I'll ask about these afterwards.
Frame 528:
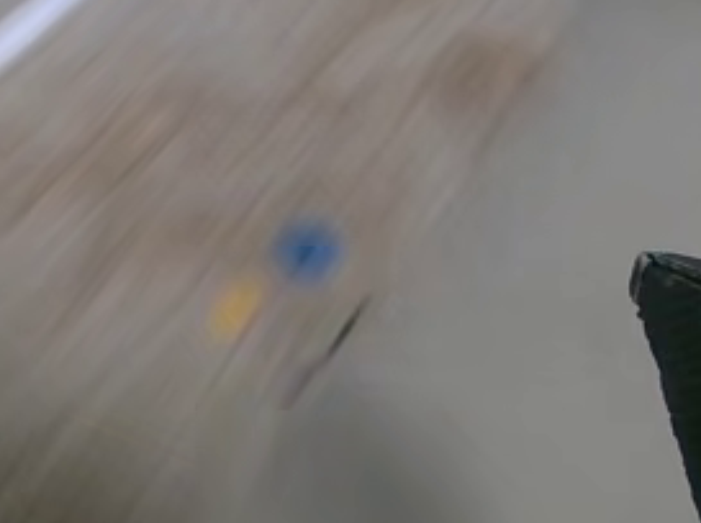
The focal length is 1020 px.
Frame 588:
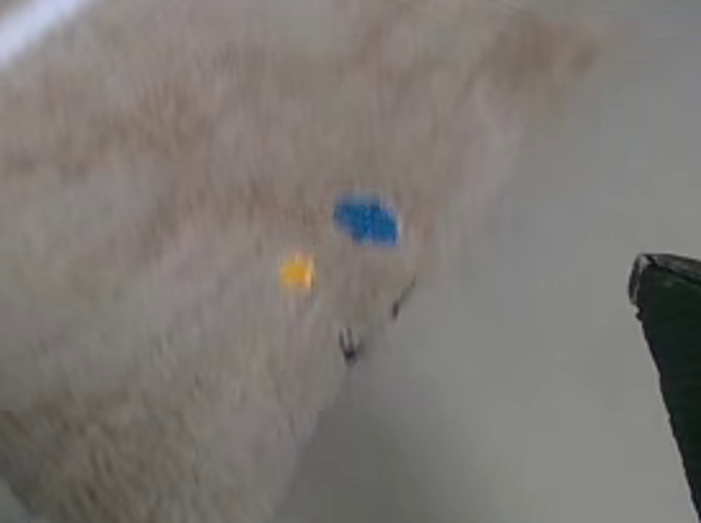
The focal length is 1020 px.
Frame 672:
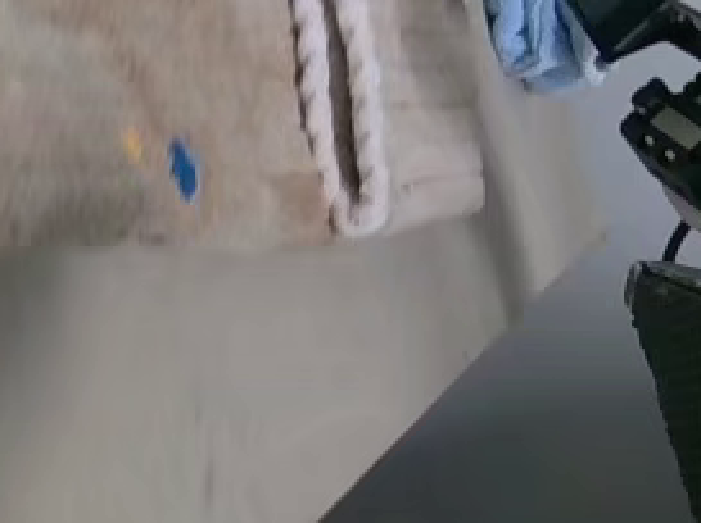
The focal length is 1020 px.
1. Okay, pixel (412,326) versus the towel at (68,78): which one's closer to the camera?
The towel at (68,78)
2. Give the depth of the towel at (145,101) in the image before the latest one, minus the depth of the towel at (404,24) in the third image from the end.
-1.5 in
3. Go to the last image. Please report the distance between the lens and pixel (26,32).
Around 5.7 in
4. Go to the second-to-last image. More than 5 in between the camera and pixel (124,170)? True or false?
True
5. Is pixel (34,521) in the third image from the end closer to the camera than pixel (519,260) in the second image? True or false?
True
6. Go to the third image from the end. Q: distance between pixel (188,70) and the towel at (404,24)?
Around 2.1 in
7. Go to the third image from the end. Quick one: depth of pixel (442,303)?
Around 7.0 in
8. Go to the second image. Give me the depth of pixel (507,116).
Around 8.3 in
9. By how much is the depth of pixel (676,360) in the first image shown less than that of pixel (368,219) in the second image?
3.1 in
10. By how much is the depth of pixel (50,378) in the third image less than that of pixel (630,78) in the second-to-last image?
3.5 in
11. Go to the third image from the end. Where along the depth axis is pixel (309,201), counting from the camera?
Around 7.1 in
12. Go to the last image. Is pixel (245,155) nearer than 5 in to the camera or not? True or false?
False
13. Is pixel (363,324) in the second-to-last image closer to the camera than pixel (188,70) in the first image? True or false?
True
